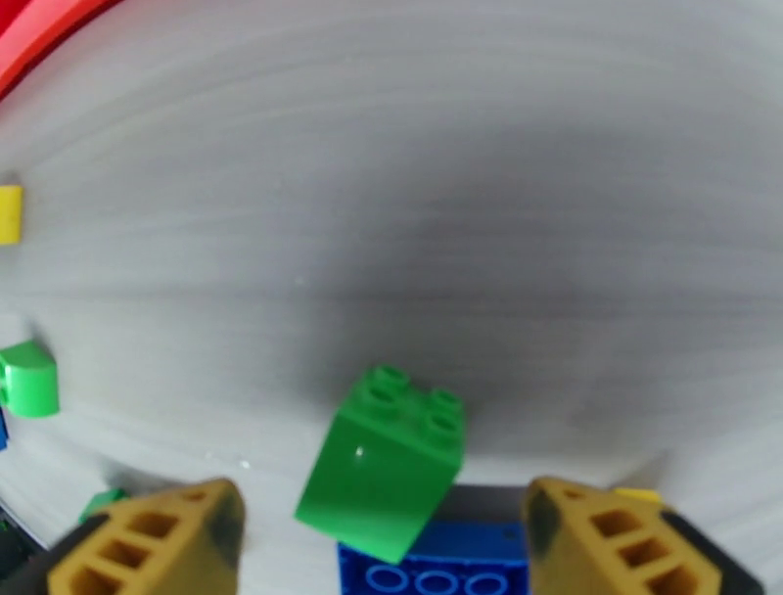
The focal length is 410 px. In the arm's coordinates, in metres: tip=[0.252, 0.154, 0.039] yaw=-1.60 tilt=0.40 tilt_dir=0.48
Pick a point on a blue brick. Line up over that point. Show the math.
Blue brick: at (440, 572)
Where the gripper would land: (397, 503)
Gap right in the picture ≈ 0.011 m
Gap up in the picture ≈ -0.034 m
Picture right, in the arm's axes = (cos(yaw), sin(yaw)) = (cos(-1.60), sin(-1.60)) = (-0.029, -1.000)
Picture up, in the arm's axes = (-sin(yaw), cos(yaw)) = (1.000, -0.029)
Move = gap right · picture right + gap up · picture up = 0.011 · (-0.029, -1.000) + (-0.034) · (1.000, -0.029) = (-0.034, -0.010) m
New position = tip + move = (0.252, 0.154) + (-0.034, -0.010) = (0.218, 0.144) m
Length of the move = √((-0.034)² + (-0.010)²) = 0.035 m
Lined up before the move (within 0.02 m)? 0.035 ≥ 0.02, so no
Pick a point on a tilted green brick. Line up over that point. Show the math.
Tilted green brick: at (387, 459)
Where the gripper would land: (397, 503)
Gap right in the picture ≈ -0.002 m
Gap up in the picture ≈ 0.015 m
Picture right, in the arm's axes = (cos(yaw), sin(yaw)) = (cos(-1.60), sin(-1.60)) = (-0.029, -1.000)
Picture up, in the arm's axes = (-sin(yaw), cos(yaw)) = (1.000, -0.029)
Move = gap right · picture right + gap up · picture up = -0.002 · (-0.029, -1.000) + 0.015 · (1.000, -0.029) = (0.015, 0.002) m
New position = tip + move = (0.252, 0.154) + (0.015, 0.002) = (0.267, 0.156) m
Length of the move = √(0.015² + 0.002²) = 0.015 m
Lined up before the move (within 0.02 m)? 0.015 < 0.02, so yes
